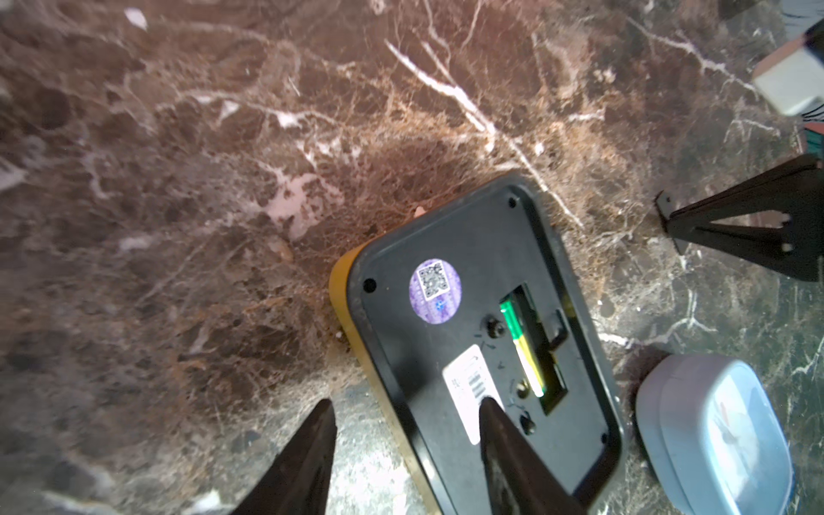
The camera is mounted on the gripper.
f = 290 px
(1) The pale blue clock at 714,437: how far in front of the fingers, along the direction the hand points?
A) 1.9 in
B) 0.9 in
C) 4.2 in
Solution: A
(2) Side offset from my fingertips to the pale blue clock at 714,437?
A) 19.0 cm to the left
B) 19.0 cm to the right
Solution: B
